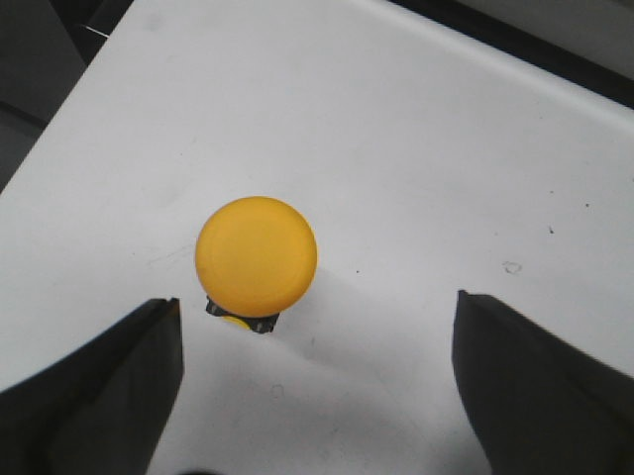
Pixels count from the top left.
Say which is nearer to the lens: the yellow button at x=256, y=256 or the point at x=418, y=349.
The yellow button at x=256, y=256, I think.

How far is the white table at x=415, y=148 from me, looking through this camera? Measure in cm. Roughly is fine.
The white table at x=415, y=148 sits about 25 cm away.

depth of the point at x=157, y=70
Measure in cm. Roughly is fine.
25 cm, roughly.

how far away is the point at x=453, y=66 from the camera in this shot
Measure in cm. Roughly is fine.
Around 27 cm.

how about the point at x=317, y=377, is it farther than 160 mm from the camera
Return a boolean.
true

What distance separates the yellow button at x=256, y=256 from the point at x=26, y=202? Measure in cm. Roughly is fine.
~13 cm

